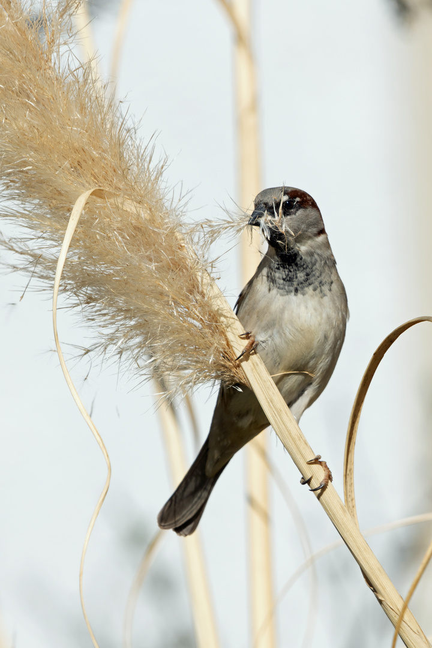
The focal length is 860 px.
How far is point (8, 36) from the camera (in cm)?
24.0
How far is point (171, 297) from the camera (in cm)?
24.9
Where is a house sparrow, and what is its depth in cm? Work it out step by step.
Position in the image: (279, 334)
Edges: (188, 534), (320, 215)
Size in the image = sqrt((320 - 188)^2 + (534 - 215)^2) = 345 px
Real size ≈ 13.5 cm
Depth = focal length * real size / size in the image = 860 * 13.5 / 345 = 33.7 cm
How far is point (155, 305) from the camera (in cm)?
24.7
